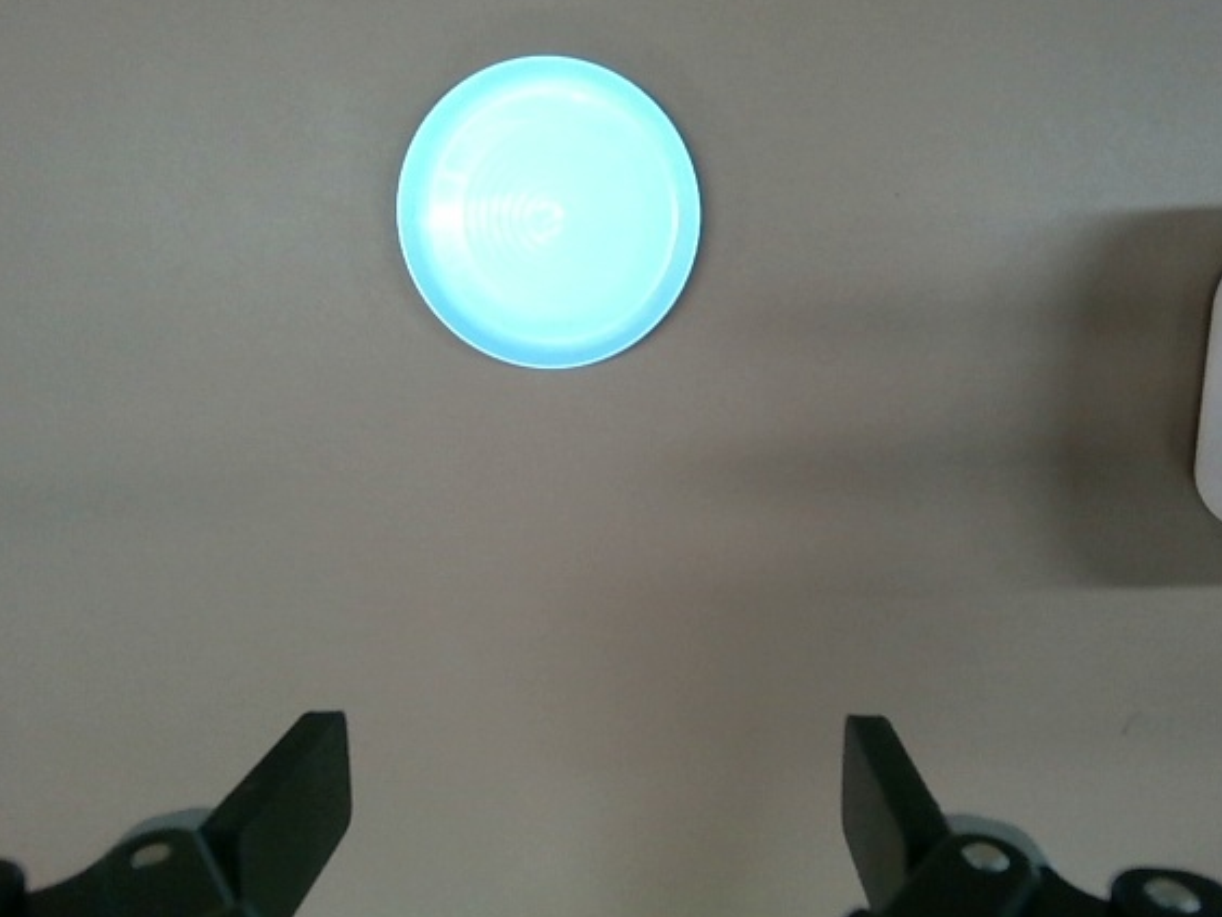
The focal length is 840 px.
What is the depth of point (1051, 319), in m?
0.548
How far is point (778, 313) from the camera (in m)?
0.545
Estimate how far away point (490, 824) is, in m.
0.625
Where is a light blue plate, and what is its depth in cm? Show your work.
Position in the image: (547, 198)
Edge pixels: (548, 57), (548, 367)
Span in pixels = 367 - 57 = 310 px
True span ≈ 18.5 cm
Distance = focal length × true span / span in pixels = 840 × 18.5 / 310 = 50.1 cm
